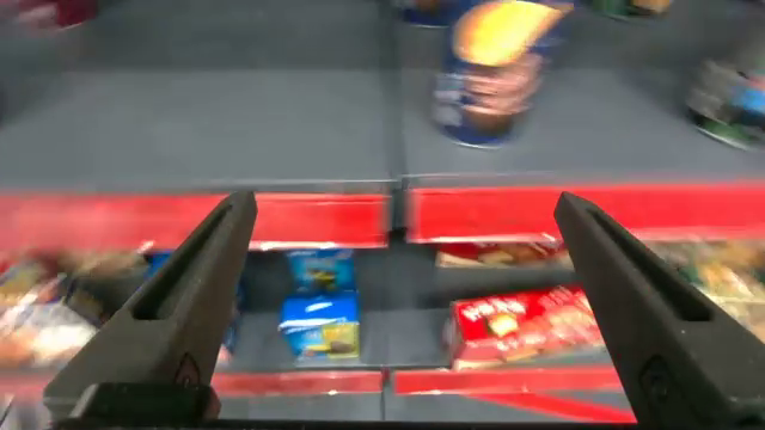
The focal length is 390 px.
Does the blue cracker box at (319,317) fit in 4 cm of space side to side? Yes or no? no
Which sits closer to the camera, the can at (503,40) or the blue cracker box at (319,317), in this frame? the can
